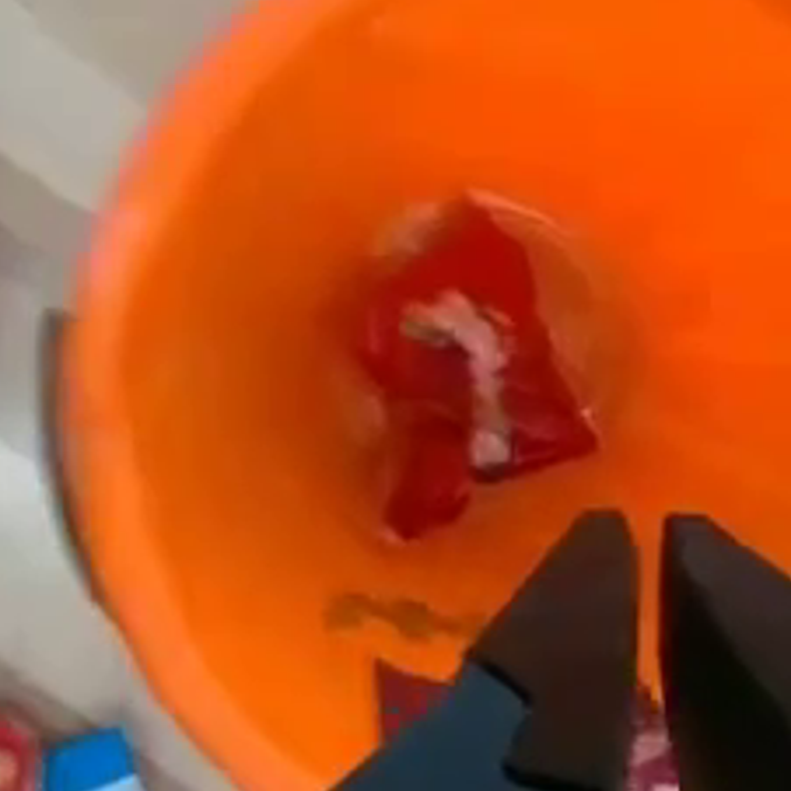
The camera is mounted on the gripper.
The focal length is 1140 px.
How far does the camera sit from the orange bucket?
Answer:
11.2 in
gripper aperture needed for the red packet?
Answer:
1.9 in
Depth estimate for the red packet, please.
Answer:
11.3 in
